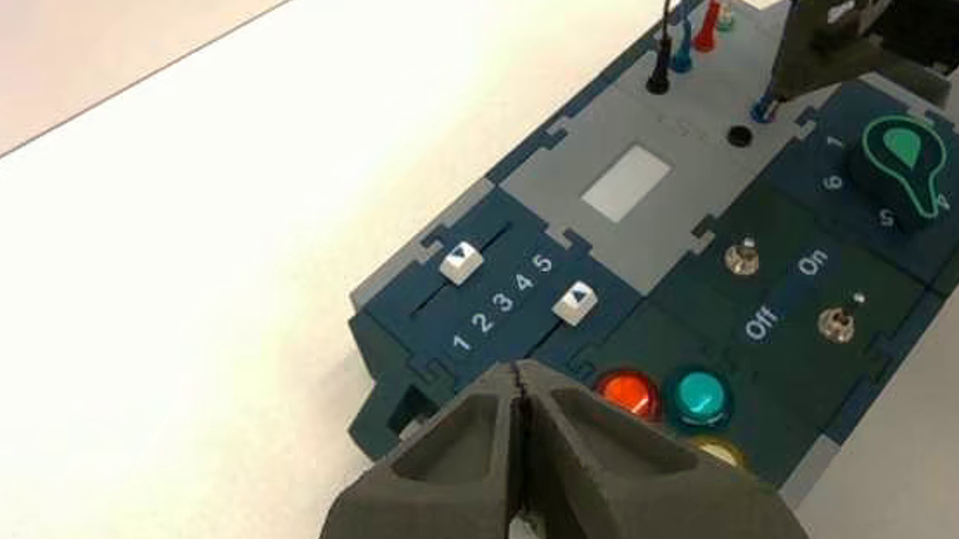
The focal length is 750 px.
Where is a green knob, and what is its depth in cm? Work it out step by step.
Location: (897, 156)
Edges: (875, 201), (937, 134)
Span in the image = √((937 - 875)² + (201 - 134)²) = 91 px
True span ≈ 4.9 cm
Distance = focal length × true span / span in the image = 750 × 4.9 / 91 = 40.4 cm
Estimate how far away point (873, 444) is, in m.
0.419
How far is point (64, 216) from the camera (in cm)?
48.6
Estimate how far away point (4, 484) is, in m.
0.401
